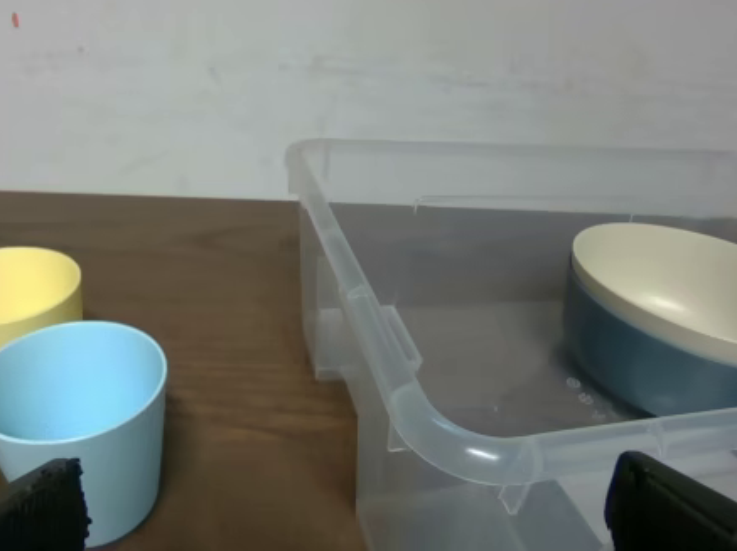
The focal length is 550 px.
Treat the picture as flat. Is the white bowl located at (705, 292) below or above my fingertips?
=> Above.
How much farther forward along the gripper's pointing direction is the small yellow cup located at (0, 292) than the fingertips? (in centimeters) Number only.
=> 21.0
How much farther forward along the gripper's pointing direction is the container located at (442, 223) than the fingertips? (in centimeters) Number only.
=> 32.6
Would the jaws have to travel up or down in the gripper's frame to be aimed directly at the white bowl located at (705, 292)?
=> down
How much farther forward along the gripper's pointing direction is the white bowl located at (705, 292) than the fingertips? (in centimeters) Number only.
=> 30.3
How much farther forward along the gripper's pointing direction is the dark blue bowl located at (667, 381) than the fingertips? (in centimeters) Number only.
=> 20.8
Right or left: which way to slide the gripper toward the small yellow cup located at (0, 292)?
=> left
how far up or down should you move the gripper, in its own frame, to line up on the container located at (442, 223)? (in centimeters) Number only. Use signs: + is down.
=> 6.4
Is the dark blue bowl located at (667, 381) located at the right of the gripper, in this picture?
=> Yep.
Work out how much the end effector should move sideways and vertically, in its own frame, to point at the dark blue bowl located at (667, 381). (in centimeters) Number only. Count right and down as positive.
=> 20.6, 12.7
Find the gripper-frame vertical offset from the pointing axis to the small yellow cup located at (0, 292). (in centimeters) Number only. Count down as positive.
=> 6.6
